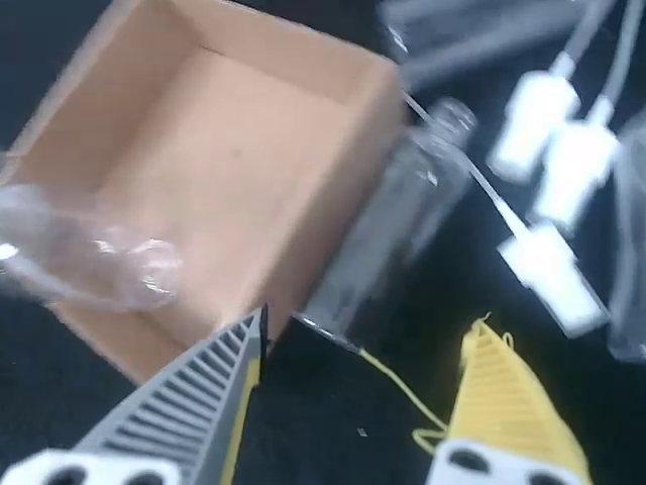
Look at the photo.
- Answer this for the image: the uncapped bottle at (389, 216) closer to the camera than point (175, 459)? (Y/N)
- N
- the depth at point (221, 276)? A rough figure will do.
- 24 cm
- how far away is point (175, 459) from point (192, 129)
A rough figure will do.
- 22 cm
- how far away is the uncapped bottle at (389, 216) from point (436, 432)
A rough figure will do.
- 10 cm
- How far back from point (585, 147) is point (192, 129) along the optical axis? A rough figure will do.
- 8 cm
- What's the camera's distance to point (442, 405)? A rough figure will do.
- 19 cm
